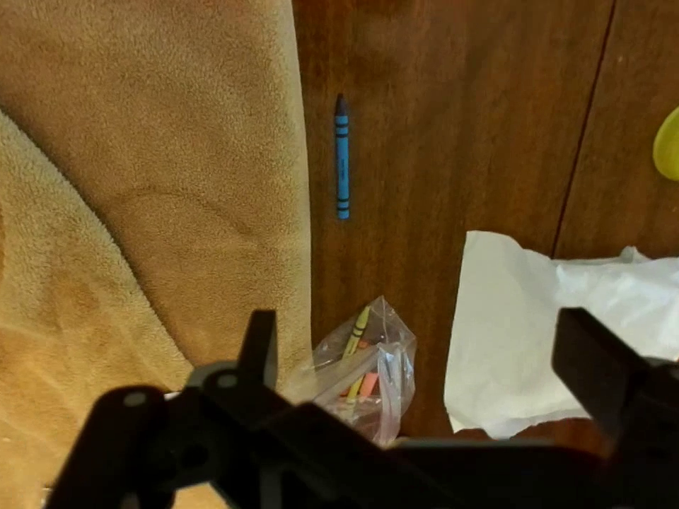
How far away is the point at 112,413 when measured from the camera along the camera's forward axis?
0.101 metres

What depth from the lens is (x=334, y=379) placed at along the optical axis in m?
0.371

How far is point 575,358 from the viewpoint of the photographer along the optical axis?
0.150 meters

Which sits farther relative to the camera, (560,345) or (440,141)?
(440,141)

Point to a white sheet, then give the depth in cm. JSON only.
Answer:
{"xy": [508, 339], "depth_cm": 43.6}

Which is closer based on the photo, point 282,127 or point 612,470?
point 612,470

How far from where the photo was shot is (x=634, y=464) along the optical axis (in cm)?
8.2

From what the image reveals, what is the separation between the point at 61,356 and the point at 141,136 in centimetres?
18.1

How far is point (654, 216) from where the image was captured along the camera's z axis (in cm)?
39.4

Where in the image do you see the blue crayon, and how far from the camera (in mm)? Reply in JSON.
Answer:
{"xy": [342, 164], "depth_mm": 351}

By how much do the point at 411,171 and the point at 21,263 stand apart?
0.871 ft

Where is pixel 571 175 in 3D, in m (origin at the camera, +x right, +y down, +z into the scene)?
(0.164, -0.056, 0.374)

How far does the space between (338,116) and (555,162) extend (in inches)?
6.14

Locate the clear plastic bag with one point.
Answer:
[396,357]

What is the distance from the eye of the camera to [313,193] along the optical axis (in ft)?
1.199

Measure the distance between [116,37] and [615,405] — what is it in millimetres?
320

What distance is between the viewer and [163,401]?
0.108 meters

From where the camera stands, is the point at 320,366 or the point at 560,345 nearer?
the point at 560,345

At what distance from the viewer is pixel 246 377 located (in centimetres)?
11.6

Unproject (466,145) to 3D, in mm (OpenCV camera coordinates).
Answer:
(86, -74, 357)
